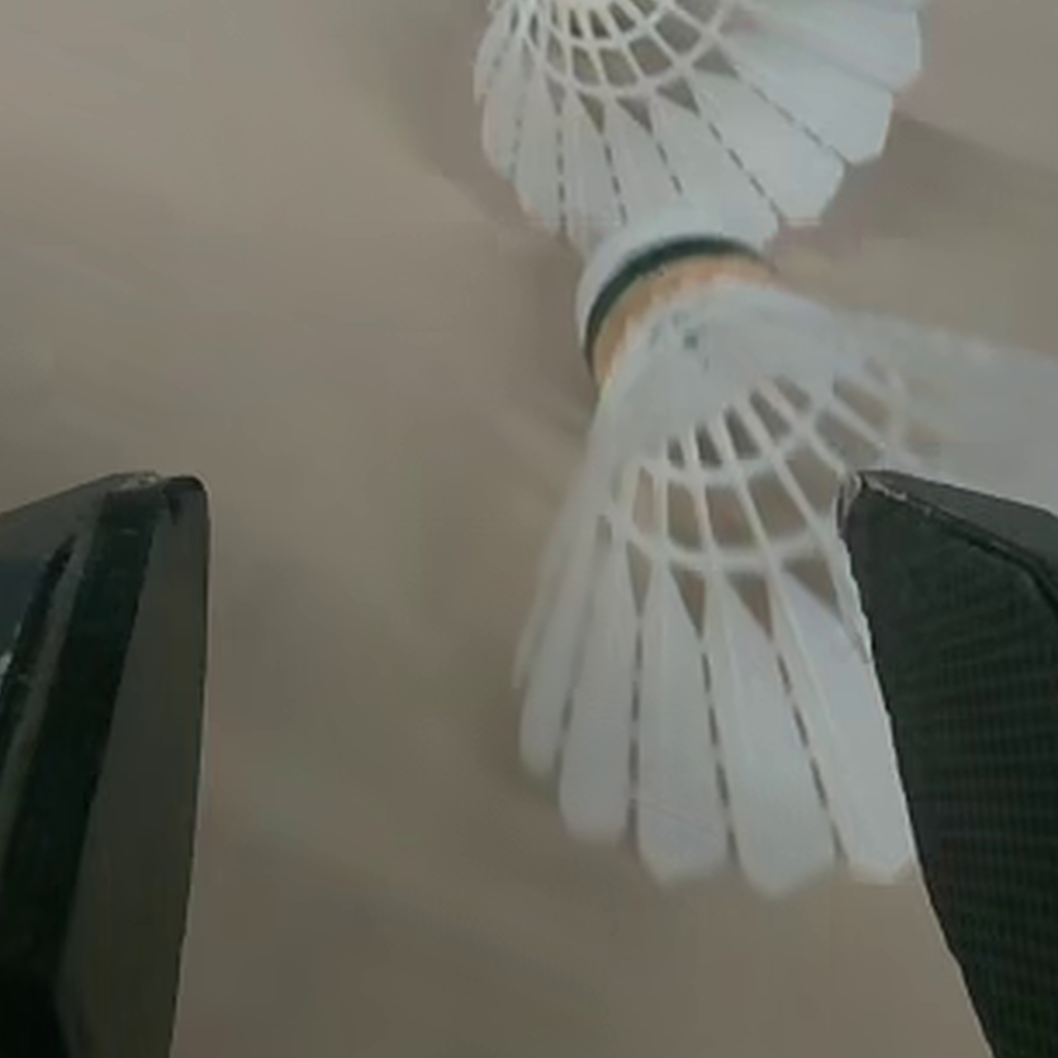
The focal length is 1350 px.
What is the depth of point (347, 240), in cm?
19.3
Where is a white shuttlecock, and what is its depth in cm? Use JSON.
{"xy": [700, 43], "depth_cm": 21.1}
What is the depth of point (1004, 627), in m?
0.077
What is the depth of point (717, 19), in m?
0.208
